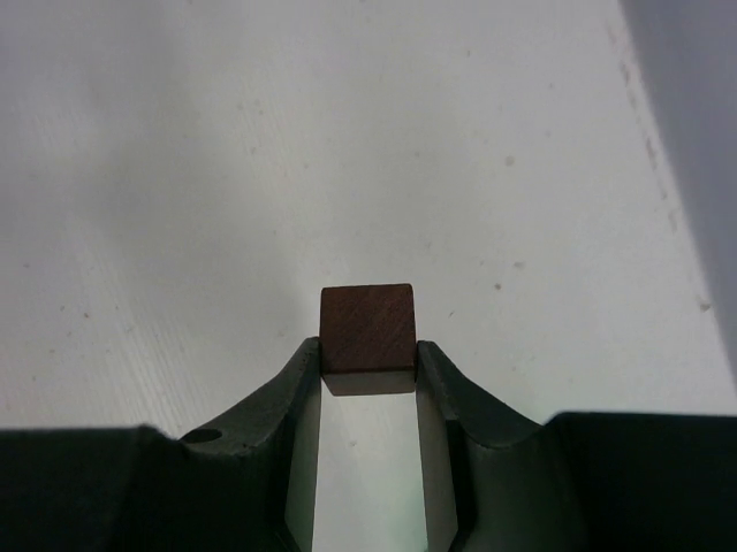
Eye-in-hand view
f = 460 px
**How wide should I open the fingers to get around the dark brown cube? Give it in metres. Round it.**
0.03

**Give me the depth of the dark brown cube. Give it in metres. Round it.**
0.14

